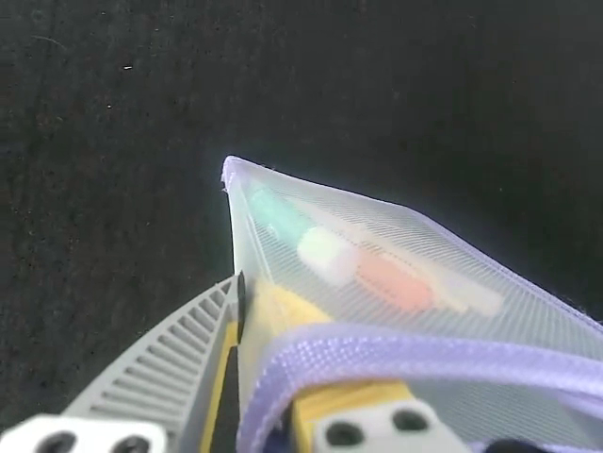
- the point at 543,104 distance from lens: 12.3 inches
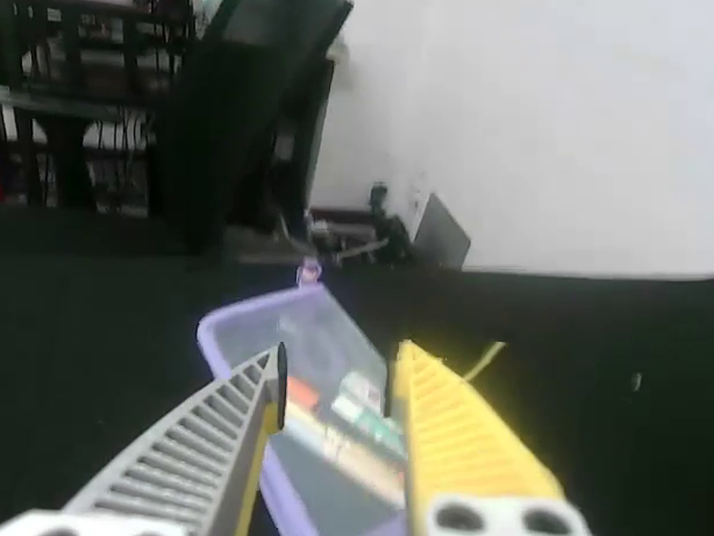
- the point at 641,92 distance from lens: 34.2 inches
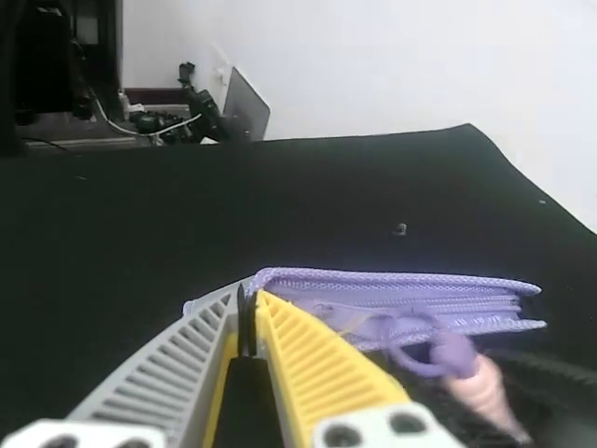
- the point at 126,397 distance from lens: 3.2 inches
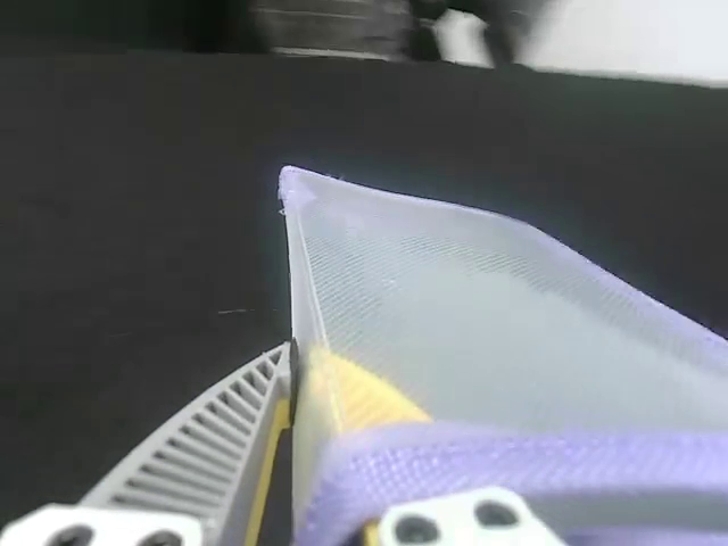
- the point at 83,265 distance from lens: 12.0 inches
